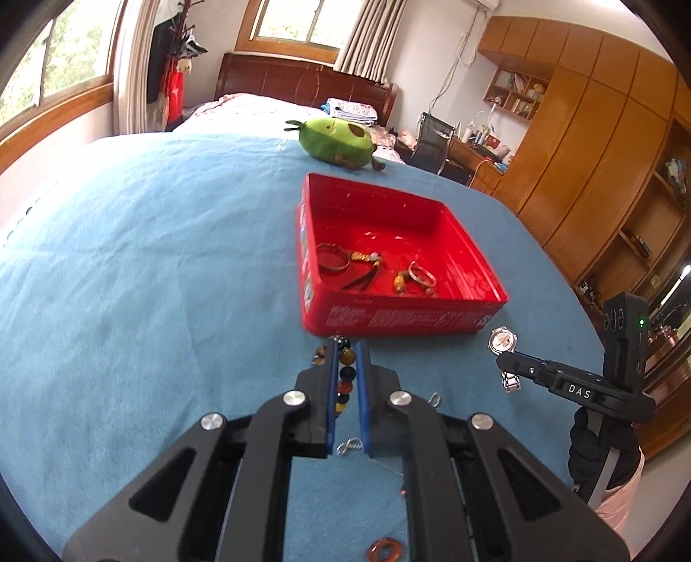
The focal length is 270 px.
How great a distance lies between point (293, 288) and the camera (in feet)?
0.97

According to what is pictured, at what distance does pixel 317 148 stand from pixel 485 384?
0.56m

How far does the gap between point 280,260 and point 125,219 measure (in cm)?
25.4

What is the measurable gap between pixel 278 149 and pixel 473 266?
49.3 centimetres

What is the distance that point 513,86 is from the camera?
6.221ft

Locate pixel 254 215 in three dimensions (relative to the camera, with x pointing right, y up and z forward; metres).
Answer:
(-0.135, 0.100, 0.363)

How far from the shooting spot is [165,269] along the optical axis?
0.25 meters

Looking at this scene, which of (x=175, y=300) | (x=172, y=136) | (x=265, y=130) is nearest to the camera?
(x=175, y=300)

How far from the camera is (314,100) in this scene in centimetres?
217.7

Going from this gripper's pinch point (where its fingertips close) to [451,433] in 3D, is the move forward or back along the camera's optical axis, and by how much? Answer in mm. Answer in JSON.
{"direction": "back", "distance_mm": 69}

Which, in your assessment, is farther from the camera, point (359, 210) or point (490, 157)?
point (490, 157)

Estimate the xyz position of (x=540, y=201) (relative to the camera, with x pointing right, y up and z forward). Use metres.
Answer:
(1.434, 0.612, 1.516)

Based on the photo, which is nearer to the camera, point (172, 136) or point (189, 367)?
point (189, 367)

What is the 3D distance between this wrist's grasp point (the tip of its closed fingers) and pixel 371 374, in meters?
0.04

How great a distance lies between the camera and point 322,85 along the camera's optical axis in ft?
6.81

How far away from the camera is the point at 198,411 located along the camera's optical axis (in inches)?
6.89

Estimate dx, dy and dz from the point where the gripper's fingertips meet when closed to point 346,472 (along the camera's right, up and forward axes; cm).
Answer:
(0.0, -12.1, 4.9)

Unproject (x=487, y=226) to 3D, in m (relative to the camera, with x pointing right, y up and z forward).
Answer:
(0.374, 0.152, 0.623)

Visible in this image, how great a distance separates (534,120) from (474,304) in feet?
7.34

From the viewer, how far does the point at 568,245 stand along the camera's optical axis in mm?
1296

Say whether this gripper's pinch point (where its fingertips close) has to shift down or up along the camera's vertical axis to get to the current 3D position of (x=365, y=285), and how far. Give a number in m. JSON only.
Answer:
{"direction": "up", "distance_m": 0.032}

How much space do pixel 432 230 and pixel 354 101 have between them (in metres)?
2.50

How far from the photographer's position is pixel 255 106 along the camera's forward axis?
1.79 m

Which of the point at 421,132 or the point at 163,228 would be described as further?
the point at 421,132

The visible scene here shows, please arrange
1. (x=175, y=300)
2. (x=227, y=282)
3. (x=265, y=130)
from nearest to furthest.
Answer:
(x=175, y=300) < (x=227, y=282) < (x=265, y=130)

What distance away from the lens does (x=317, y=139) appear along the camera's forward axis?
20.65 inches

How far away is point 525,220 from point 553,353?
1.77m
